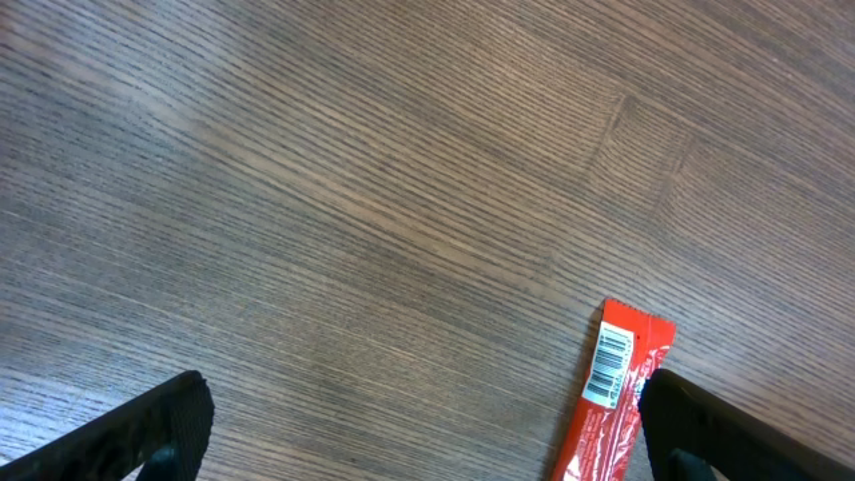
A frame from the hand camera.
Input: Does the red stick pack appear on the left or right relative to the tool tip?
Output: For the red stick pack, it's right.
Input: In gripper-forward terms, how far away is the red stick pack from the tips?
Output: Roughly 76 mm.
